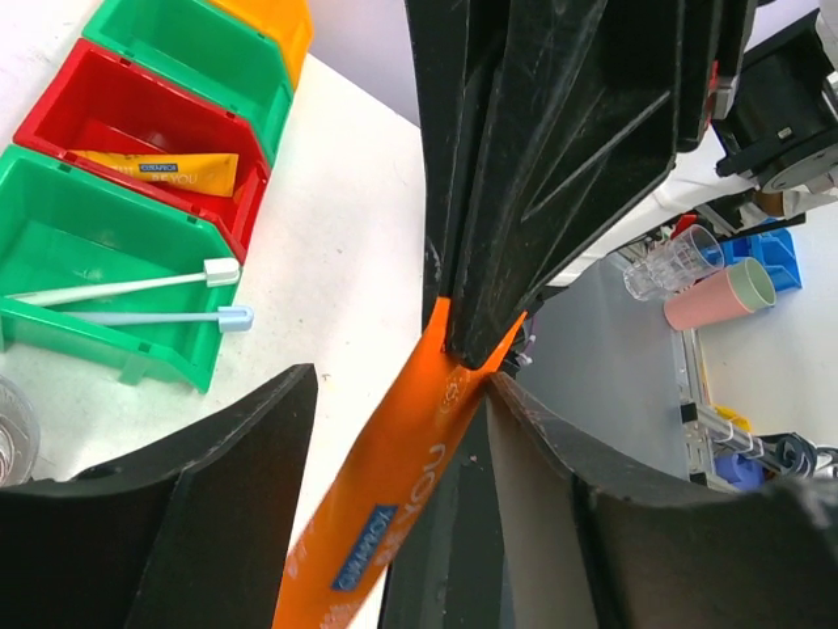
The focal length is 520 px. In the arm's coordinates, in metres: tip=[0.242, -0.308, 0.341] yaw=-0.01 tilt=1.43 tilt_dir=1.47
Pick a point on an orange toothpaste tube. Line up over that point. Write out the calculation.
Orange toothpaste tube: pixel (356, 531)
Where the gripper would land: (399, 379)
Gap right in the picture ≈ -0.007 m
Gap up in the picture ≈ -0.041 m
Picture right, in the arm's axes = (cos(yaw), sin(yaw)) = (cos(-0.01), sin(-0.01)) = (1.000, -0.010)
Picture up, in the arm's axes = (-sin(yaw), cos(yaw)) = (0.010, 1.000)
Move = gap right × picture right + gap up × picture up = -0.007 × (1.000, -0.010) + (-0.041) × (0.010, 1.000) = (-0.007, -0.041) m
Goal = tip + move = (0.242, -0.308) + (-0.007, -0.041) = (0.235, -0.349) m
Length of the move = √((-0.007)² + (-0.041)²) = 0.042 m
Lined up already (within 0.02 m)? 0.042 ≥ 0.02, so no
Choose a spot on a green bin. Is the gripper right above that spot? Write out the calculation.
Green bin: pixel (73, 229)
Where the gripper would land: (399, 379)
Gap right in the picture ≈ -0.130 m
Gap up in the picture ≈ 0.207 m
Picture right, in the arm's axes = (cos(yaw), sin(yaw)) = (cos(-0.01), sin(-0.01)) = (1.000, -0.010)
Picture up, in the arm's axes = (-sin(yaw), cos(yaw)) = (0.010, 1.000)
Move = gap right × picture right + gap up × picture up = -0.130 × (1.000, -0.010) + 0.207 × (0.010, 1.000) = (-0.128, 0.208) m
Goal = tip + move = (0.242, -0.308) + (-0.128, 0.208) = (0.114, -0.100) m
Length of the move = √((-0.128)² + 0.208²) = 0.244 m
Lined up (within 0.02 m)? 0.244 ≥ 0.02, so no
